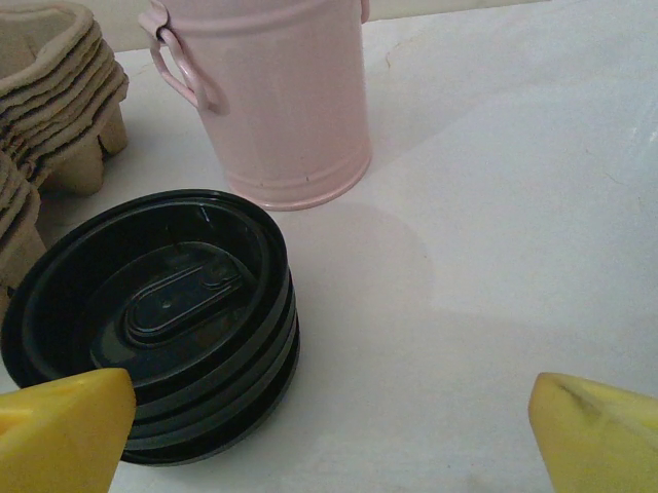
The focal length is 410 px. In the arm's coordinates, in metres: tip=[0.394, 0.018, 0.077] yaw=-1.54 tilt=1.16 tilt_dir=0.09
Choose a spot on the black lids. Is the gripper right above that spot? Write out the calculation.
Black lids: at (155, 309)
Spot straight below the gripper: (354, 455)
Offset right in the picture ≈ -0.067 m
Offset up in the picture ≈ 0.039 m
Picture right, in the arm's axes = (cos(yaw), sin(yaw)) = (cos(-1.54), sin(-1.54)) = (0.031, -1.000)
Picture up, in the arm's axes = (-sin(yaw), cos(yaw)) = (1.000, 0.031)
Move = offset right × picture right + offset up × picture up = -0.067 × (0.031, -1.000) + 0.039 × (1.000, 0.031) = (0.037, 0.068) m
Target = tip + move = (0.394, 0.018) + (0.037, 0.068) = (0.431, 0.086) m
Distance to move = √(0.037² + 0.068²) = 0.077 m
Lined up (within 0.02 m)? 0.077 ≥ 0.02, so no
